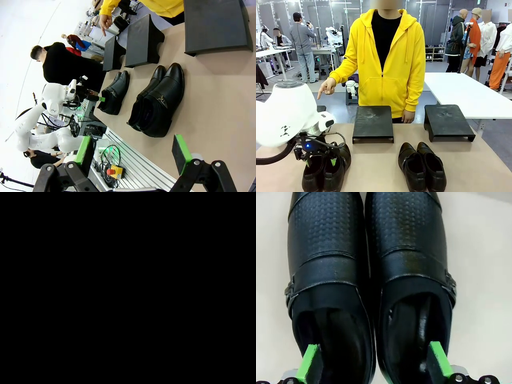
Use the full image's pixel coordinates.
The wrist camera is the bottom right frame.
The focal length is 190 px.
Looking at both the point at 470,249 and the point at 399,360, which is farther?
the point at 470,249

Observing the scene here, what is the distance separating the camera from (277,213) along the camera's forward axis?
0.197m

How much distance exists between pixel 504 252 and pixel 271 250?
1.033 ft

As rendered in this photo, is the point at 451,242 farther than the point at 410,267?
Yes

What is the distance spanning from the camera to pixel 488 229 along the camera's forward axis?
22.8 centimetres

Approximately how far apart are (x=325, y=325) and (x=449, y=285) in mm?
101

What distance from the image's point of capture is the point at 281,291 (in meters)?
0.216

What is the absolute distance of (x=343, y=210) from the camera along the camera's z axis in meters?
0.157

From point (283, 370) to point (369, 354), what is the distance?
7.00 inches

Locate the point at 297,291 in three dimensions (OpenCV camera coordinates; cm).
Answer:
(-6.5, 0.3, 13.5)

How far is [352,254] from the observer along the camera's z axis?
149mm

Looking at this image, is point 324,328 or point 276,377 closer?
point 324,328

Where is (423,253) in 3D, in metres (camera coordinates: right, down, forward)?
(0.032, -0.028, 0.150)

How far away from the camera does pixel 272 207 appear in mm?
194

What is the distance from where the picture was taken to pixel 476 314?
250 millimetres

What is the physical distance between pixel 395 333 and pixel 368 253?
7.6 centimetres

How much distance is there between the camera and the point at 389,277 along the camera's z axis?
14.3cm
